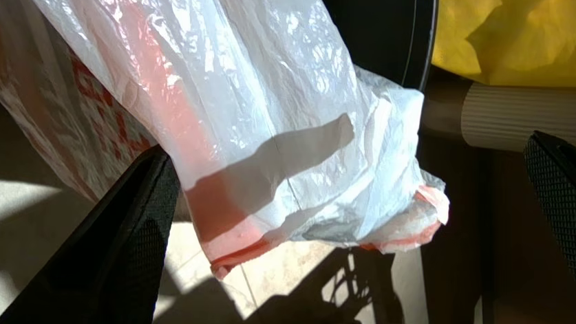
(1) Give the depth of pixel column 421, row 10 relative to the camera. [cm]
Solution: 30.9cm
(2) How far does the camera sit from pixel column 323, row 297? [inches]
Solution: 29.3in
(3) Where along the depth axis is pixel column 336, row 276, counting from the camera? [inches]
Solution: 30.2in
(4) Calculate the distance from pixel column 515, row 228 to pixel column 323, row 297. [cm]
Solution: 64.3cm
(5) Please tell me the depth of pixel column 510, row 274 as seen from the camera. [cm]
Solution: 117.6cm
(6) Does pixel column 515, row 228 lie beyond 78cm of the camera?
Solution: yep
